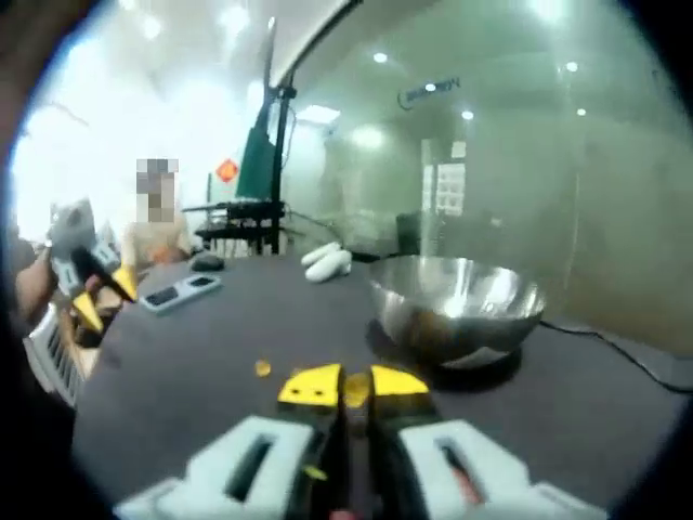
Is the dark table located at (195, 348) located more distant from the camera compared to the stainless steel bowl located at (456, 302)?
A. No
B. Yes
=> A. No
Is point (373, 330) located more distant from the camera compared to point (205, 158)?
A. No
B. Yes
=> A. No
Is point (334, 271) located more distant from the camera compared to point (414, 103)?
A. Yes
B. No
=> B. No
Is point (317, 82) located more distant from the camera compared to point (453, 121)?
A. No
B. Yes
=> B. Yes
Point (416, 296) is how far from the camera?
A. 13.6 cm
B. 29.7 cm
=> B. 29.7 cm
